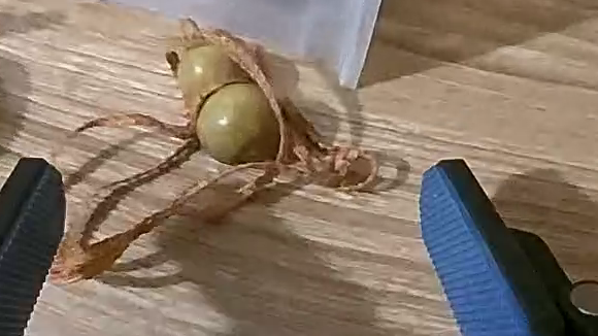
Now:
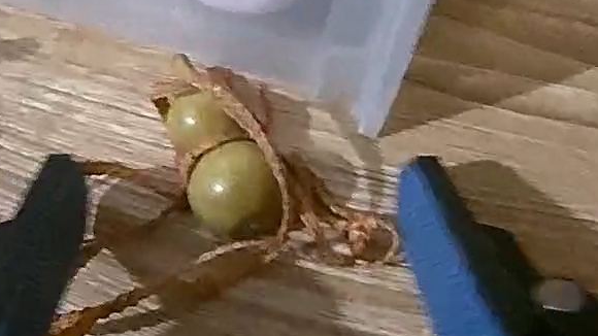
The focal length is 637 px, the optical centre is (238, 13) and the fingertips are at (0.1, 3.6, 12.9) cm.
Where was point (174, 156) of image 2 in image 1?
[185, 103]
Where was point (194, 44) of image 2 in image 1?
[200, 11]
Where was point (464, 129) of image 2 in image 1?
[432, 82]
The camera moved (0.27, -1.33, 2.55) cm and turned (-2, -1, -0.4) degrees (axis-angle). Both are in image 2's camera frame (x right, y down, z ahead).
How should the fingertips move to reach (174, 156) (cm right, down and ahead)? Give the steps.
In image 1: (185, 103)
Lens distortion: small
Corrected for the turn = (185, 103) rotated by (2, 1, 0.4) degrees = (196, 80)
Disparity in y = 80 - 156 = -76 px
Pixels from centre = 80 - 13 = 67 px
Depth = (focal length × move down - pixels from centre × move ahead) / disparity = (637 × (-1.33) - 67 × 2.55) / (-76) = (-847.21 - 170.85) / (-76) = -1018.06 / (-76) = 13.4 cm
Right of the camera = (x - centre x) × depth / focal length = (174 - 238) × 13.4 / 637 = -1.3 cm
Down from the camera = (y - centre y) × depth / focal length = (156 - 13) × 13.4 / 637 = 3.0 cm
From the fingertips = (right, down, depth) - fingertips = (-1.3, 3.0, 13.4) - (0.1, 3.6, 12.9) = (-1.4, -0.6, 0.5) cm
Would the fingertips close on that exact spot? maybe
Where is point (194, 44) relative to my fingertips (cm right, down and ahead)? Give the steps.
In image 1: (200, 11)
Lens distortion: small
Corrected for the turn = (200, 11) rotated by (2, 1, 0.4) degrees = (211, -11)
Disparity in y = -11 - 44 = -55 px
Pixels from centre = -11 - 13 = -24 px
Depth = (focal length × move down - pixels from centre × move ahead) / disparity = (637 × (-1.33) - (-24) × 2.55) / (-55) = (-847.21 - (-61.2)) / (-55) = -786.01 / (-55) = 14.3 cm
Right of the camera = (x - centre x) × depth / focal length = (194 - 238) × 14.3 / 637 = -1.0 cm
Down from the camera = (y - centre y) × depth / focal length = (44 - 13) × 14.3 / 637 = 0.7 cm
From the fingertips = (right, down, depth) - fingertips = (-1.0, 0.7, 14.3) - (0.1, 3.6, 12.9) = (-1.1, -2.9, 1.4) cm
Would the fingertips close on that exact spot? no
